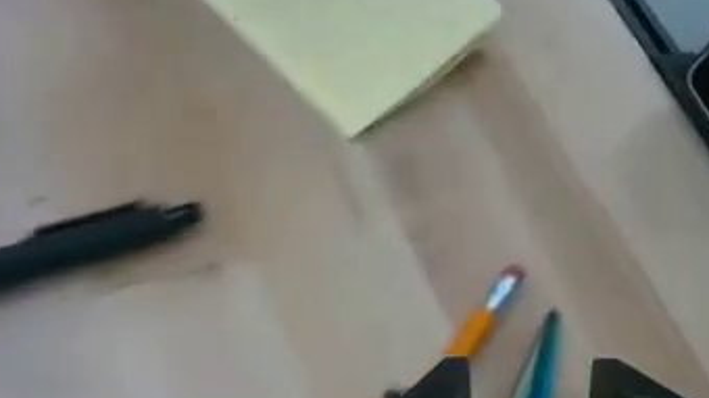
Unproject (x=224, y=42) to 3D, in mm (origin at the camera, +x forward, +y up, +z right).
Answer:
(234, 50, -40)

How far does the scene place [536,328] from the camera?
199 millimetres

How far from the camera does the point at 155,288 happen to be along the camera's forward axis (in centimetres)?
18.6

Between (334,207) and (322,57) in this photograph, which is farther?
(322,57)

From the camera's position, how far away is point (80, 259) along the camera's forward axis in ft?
0.611

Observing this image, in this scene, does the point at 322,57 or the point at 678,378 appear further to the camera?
the point at 322,57

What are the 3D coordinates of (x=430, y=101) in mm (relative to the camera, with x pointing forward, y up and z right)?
(238, 34, 27)

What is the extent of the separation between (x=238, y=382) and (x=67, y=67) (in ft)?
0.353

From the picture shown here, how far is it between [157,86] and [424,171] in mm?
84

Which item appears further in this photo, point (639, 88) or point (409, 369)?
point (639, 88)

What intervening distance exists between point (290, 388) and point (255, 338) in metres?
0.017

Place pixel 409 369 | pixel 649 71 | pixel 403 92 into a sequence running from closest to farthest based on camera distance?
1. pixel 409 369
2. pixel 403 92
3. pixel 649 71

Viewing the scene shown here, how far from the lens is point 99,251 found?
0.187 meters

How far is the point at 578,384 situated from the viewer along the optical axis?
0.192 m

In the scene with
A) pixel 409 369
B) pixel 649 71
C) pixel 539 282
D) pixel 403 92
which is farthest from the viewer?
pixel 649 71

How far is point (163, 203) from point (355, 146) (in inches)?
2.37

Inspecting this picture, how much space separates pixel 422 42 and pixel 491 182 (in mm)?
59

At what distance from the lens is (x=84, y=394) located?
0.170 m

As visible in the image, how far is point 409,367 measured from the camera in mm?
186

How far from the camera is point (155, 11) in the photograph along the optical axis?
0.772ft

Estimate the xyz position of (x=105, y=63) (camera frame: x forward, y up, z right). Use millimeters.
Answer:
(221, 39, -72)

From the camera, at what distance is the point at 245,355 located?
0.593 ft
